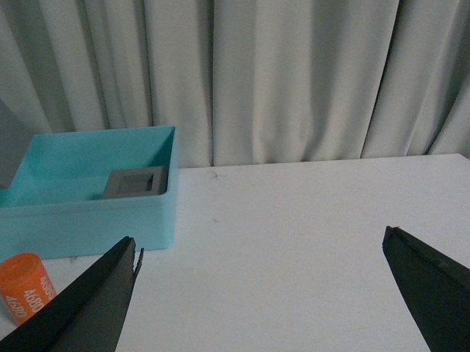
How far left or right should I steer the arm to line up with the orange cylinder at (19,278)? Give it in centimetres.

22.3 to the left

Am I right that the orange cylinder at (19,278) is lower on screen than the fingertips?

yes

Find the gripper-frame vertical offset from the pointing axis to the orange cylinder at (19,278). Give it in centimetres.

19.2 down

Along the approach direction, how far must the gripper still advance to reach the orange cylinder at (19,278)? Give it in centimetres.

14.5

